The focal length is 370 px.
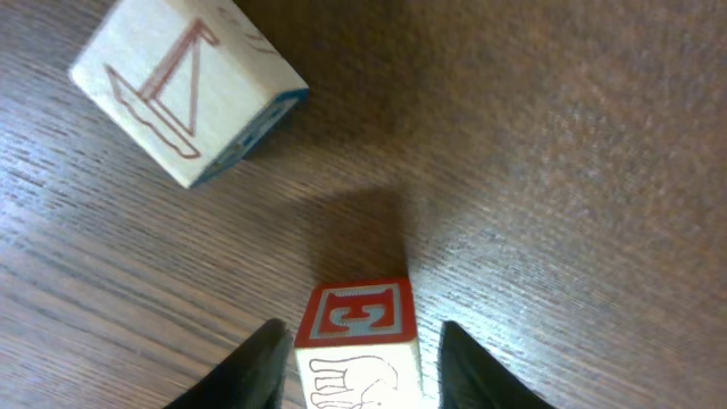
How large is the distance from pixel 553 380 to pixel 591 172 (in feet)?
0.23

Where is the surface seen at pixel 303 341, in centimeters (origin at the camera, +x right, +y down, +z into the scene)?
(-1.4, 3.4, 9.1)

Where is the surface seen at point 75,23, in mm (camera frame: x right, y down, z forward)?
(-77, -49, 99)

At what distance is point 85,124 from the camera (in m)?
0.11

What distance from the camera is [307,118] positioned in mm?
102

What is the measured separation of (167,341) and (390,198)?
9.4 cm

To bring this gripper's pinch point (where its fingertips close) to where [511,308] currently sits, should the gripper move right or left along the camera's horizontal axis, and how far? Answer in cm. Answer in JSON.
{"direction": "right", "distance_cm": 4.8}

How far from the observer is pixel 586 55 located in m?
0.09

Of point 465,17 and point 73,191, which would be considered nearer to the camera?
point 465,17

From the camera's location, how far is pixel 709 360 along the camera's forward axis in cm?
11.6

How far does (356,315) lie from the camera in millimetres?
98

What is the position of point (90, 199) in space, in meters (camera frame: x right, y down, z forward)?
(-0.085, -0.001, 0.115)

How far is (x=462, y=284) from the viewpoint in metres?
0.11

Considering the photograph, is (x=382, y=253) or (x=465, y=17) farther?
(x=382, y=253)

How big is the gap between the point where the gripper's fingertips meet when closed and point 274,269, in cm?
3.8

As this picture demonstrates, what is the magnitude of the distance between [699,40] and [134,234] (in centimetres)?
16.5

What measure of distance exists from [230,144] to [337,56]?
39 millimetres

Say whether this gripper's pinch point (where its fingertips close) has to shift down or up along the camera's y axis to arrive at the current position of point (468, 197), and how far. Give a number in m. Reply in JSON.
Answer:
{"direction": "up", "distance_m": 0.037}

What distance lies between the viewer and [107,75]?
0.243 ft

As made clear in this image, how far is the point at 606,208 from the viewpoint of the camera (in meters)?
0.10

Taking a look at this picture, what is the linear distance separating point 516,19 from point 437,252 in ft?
0.22

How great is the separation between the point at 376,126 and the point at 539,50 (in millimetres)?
45

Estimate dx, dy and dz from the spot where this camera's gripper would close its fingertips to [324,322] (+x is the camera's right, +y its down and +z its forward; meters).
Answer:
(-0.009, -0.003, 0.003)

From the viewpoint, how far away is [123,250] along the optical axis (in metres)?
0.12

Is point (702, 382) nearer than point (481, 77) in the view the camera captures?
No
